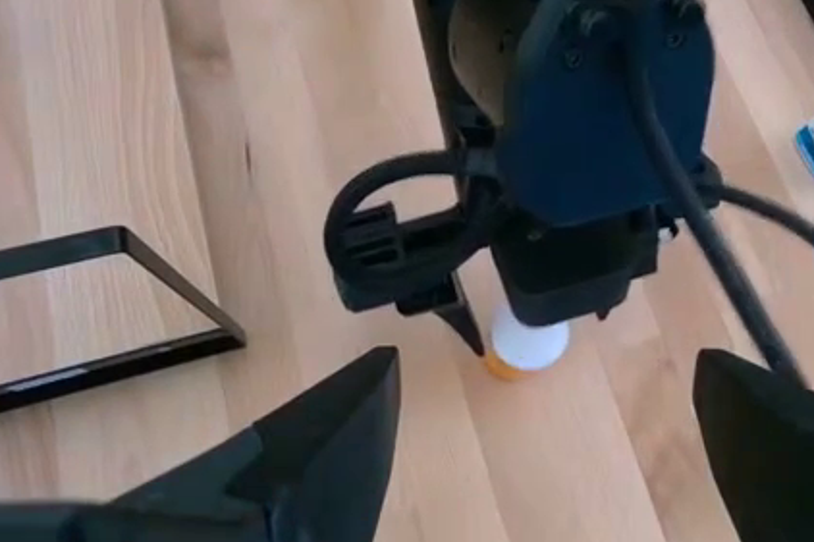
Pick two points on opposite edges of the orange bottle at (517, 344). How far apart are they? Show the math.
Actual size ≈ 4.1 cm
Opposite edges: (488, 335), (558, 358)
Size in pixels = sqrt((558 - 488)^2 + (358 - 335)^2) = 74 px
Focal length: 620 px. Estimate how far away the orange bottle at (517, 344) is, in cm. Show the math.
Distance from the camera = focal length * actual size / size in pixels = 620 * 4.1 / 74 = 34.4 cm
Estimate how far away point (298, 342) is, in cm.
39.2
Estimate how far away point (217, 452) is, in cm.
6.8
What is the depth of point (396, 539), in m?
0.362
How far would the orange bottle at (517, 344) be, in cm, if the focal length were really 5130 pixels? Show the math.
Distance from the camera = focal length * actual size / size in pixels = 5130 * 4.1 / 74 = 284.2 cm
